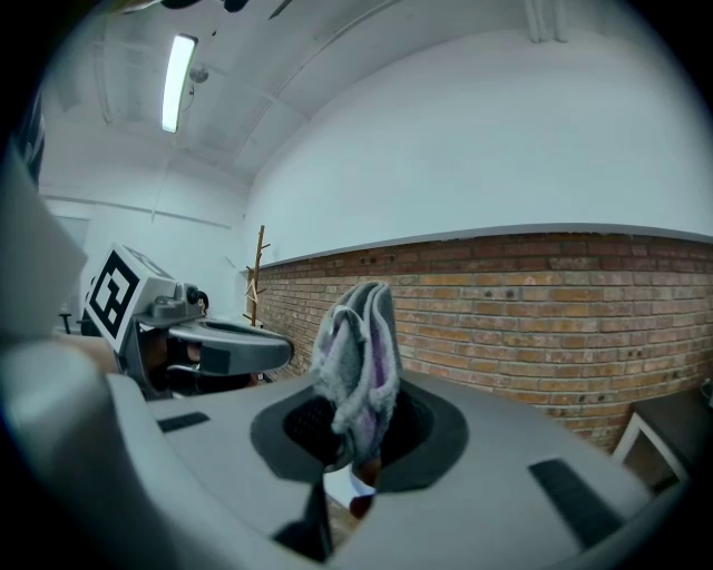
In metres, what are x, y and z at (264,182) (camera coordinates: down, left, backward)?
(-1.525, 1.423, -2.057)

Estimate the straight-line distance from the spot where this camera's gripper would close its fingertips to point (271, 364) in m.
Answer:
0.07

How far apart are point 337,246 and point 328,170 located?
61.4 cm

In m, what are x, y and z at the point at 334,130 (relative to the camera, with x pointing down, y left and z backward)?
(-1.241, 0.213, -1.063)

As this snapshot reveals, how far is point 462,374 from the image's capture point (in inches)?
23.91

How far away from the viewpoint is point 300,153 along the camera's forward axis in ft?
4.61

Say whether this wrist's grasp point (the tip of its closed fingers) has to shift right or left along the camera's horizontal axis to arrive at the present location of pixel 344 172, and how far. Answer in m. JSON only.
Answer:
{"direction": "left", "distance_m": 0.096}

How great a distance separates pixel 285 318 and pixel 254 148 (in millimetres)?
2650

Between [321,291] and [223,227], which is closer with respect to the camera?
[321,291]

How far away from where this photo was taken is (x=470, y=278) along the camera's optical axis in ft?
2.06

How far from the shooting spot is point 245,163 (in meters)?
2.21

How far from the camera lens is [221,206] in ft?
7.66

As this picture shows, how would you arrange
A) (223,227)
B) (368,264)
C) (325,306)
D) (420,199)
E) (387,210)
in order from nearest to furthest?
1. (420,199)
2. (387,210)
3. (368,264)
4. (325,306)
5. (223,227)

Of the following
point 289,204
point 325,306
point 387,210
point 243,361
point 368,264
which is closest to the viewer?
point 243,361

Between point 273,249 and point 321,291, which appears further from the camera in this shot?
point 273,249

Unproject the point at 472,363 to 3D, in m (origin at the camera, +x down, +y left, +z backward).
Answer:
(0.324, -0.462, -0.589)

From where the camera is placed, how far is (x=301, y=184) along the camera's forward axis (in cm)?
127.7

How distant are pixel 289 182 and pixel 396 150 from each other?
1217 mm

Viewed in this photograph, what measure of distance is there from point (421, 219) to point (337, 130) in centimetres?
112.5

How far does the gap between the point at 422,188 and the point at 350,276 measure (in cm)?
63.5

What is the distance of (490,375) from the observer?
21.16 inches

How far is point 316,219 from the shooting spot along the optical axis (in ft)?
3.52

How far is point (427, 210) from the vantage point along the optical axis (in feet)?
2.03

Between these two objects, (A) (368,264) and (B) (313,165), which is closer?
(A) (368,264)

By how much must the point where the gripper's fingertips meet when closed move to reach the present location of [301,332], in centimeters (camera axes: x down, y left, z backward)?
(34.5, 50.1, -125.0)

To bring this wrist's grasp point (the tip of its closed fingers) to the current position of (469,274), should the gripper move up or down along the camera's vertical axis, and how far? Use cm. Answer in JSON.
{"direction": "up", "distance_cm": 9.9}

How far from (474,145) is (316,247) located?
0.98m
